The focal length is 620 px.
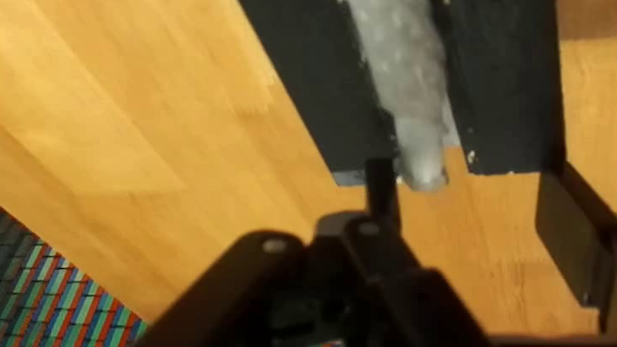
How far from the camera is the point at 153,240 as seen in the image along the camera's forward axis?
0.403 meters

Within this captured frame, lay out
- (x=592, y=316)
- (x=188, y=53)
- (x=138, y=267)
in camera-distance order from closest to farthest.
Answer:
1. (x=188, y=53)
2. (x=592, y=316)
3. (x=138, y=267)

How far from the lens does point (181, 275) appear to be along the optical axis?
44.0 cm

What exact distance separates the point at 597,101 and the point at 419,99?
0.353ft

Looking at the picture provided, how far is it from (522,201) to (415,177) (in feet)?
0.432

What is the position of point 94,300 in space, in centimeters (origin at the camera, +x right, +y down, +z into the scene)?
(-32.8, 19.4, 100.6)

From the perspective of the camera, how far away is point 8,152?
346mm

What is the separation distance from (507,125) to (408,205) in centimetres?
15.3

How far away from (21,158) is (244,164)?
0.429ft

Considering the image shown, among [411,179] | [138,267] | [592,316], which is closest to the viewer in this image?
[411,179]

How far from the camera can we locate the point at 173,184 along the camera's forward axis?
0.338m

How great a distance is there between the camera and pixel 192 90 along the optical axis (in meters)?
0.266

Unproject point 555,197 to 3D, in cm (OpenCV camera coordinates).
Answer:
(6.2, 0.6, 15.3)

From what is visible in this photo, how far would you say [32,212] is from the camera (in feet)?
1.327

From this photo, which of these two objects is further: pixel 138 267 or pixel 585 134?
pixel 138 267

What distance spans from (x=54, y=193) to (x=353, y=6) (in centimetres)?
29.5

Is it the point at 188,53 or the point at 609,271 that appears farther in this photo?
the point at 188,53

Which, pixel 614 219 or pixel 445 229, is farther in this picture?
pixel 445 229

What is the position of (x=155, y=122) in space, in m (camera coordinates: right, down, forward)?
(-0.070, -0.024, 0.293)

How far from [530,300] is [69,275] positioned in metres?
0.874

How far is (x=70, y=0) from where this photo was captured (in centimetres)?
23.8

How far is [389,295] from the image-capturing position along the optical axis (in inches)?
3.82

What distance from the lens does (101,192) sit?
0.363 m
